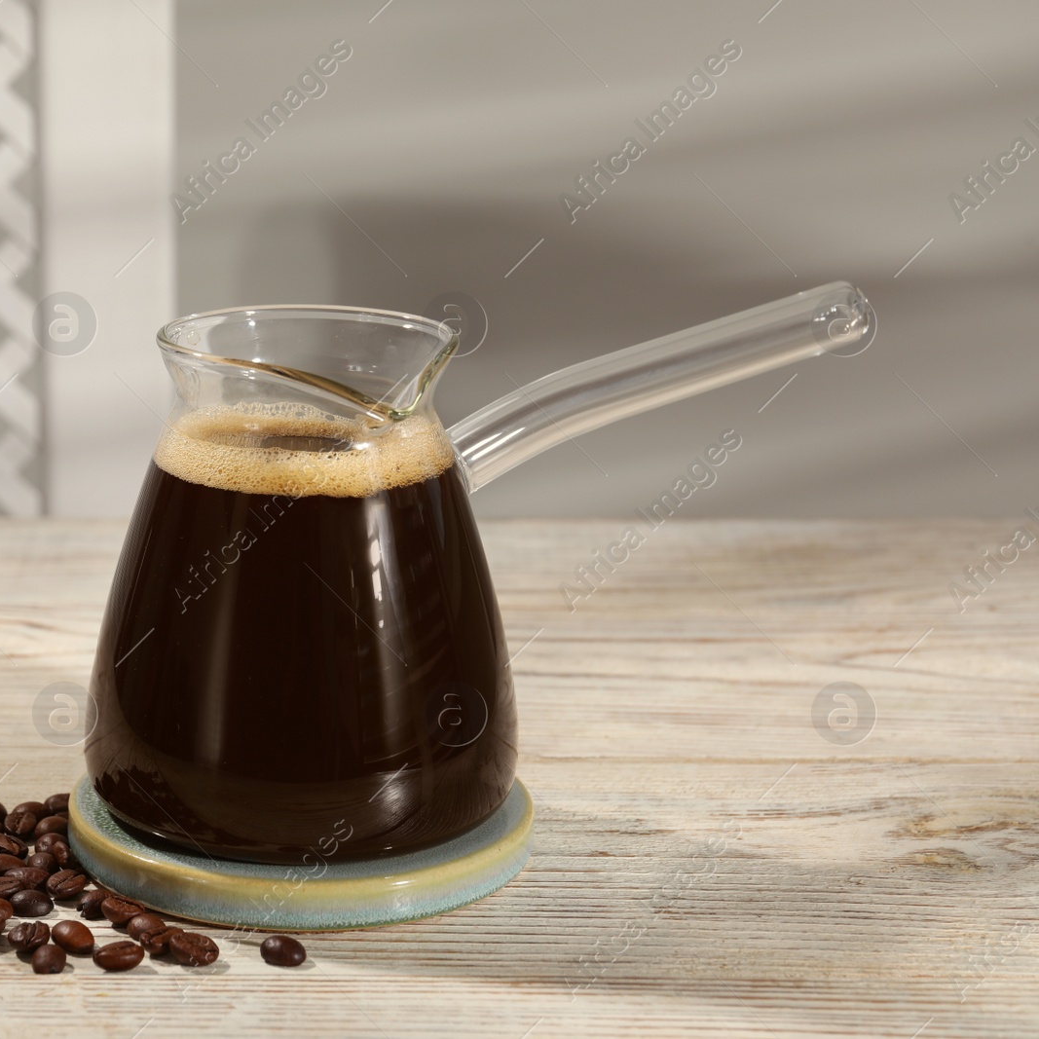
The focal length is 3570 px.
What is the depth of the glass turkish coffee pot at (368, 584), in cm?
73.8
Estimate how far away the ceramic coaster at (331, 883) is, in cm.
74.0
